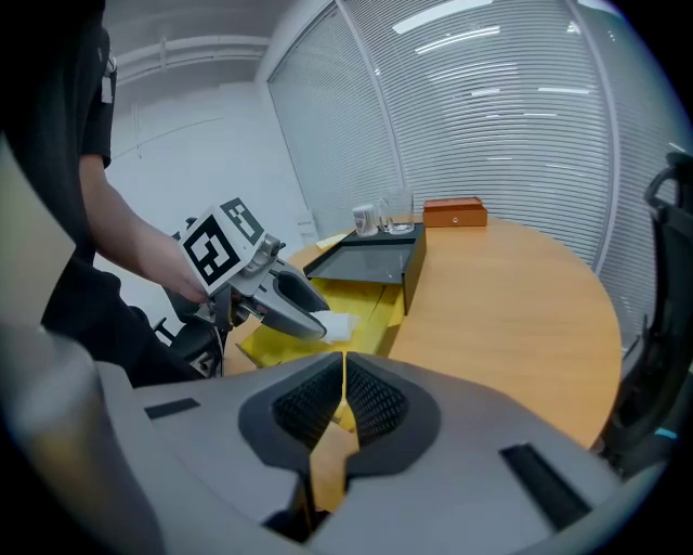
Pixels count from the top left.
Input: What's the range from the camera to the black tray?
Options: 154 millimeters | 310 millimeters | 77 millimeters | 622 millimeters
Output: 310 millimeters
